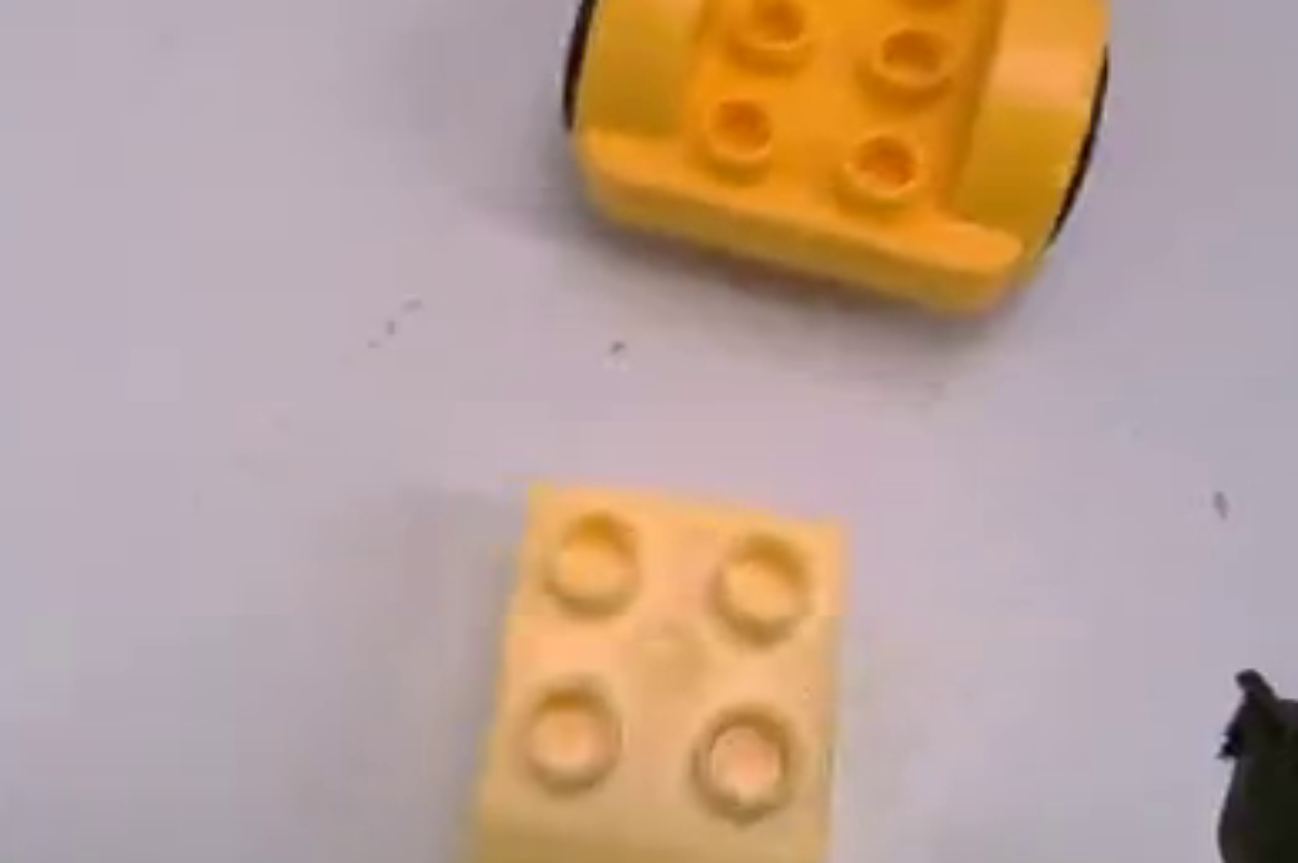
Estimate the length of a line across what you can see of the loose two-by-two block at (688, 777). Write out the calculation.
Real span ≈ 3.1 cm
Endpoints: (487, 745), (831, 800)
Span in the image = √((831 - 487)² + (800 - 745)²) = 348 px
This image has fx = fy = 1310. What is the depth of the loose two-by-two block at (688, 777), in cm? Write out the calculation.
Distance from the camera = focal length × real span / span in the image = 1310 × 3.1 / 348 = 11.7 cm
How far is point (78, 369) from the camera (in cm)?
16.0
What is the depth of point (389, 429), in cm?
15.6
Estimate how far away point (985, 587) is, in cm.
14.6
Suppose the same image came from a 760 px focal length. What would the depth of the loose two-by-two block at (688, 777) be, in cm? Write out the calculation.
Distance from the camera = focal length × real span / span in the image = 760 × 3.1 / 348 = 6.8 cm
